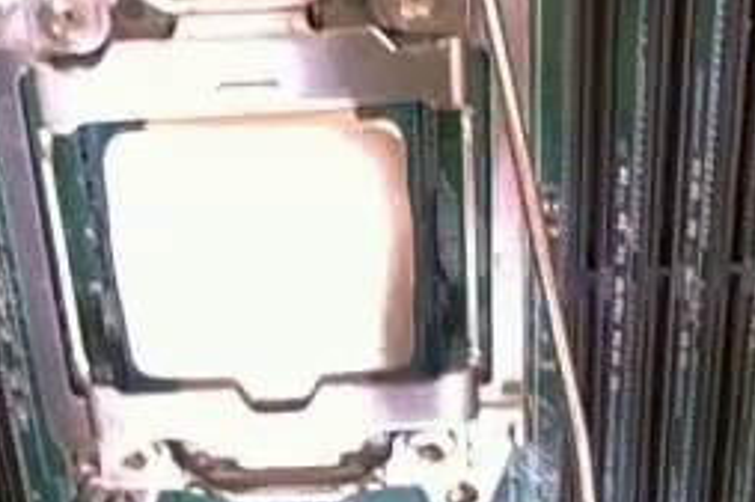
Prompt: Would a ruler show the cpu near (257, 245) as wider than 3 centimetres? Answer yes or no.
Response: Yes.

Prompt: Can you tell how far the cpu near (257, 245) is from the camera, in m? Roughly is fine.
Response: 0.17 metres.

